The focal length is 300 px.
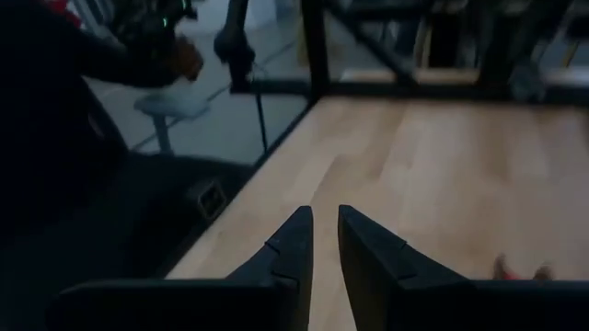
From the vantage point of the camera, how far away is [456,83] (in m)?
0.636

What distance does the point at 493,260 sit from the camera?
1.038ft

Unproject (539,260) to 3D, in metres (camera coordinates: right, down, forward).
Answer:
(0.254, 0.097, 0.308)

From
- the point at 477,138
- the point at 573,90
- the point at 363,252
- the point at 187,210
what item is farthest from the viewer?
the point at 573,90

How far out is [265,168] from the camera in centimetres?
52.0

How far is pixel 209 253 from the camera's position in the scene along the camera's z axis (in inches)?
15.20

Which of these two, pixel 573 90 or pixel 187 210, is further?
pixel 573 90

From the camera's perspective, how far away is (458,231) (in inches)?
13.92

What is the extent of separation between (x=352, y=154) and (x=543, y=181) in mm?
265

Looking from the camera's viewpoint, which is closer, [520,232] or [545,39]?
[545,39]

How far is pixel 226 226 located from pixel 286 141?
0.225 meters

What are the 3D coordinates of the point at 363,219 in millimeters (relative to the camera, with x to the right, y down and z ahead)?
(20, 16, 92)

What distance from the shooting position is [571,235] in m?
0.326

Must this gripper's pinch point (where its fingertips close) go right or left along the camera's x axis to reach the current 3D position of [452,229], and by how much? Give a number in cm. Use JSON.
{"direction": "right", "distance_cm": 17.7}

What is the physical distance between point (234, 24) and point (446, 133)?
21.48 inches

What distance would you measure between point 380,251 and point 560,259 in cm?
35.5

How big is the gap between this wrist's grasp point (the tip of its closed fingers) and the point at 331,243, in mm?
272

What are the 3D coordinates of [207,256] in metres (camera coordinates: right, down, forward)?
(-0.114, 0.114, 0.381)

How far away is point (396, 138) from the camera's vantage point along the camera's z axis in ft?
1.749

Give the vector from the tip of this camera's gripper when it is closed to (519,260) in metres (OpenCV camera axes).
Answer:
(0.225, 0.080, 0.203)

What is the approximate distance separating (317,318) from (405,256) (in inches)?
10.41

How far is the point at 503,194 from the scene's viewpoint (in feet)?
1.275

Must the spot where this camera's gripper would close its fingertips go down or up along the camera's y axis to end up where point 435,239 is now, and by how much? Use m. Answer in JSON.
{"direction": "down", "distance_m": 0.066}

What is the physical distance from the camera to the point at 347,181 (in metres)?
0.458

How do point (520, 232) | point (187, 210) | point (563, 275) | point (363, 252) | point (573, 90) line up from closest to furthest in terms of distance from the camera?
point (363, 252), point (563, 275), point (520, 232), point (187, 210), point (573, 90)

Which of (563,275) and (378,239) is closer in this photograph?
(378,239)

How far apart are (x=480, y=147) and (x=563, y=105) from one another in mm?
212
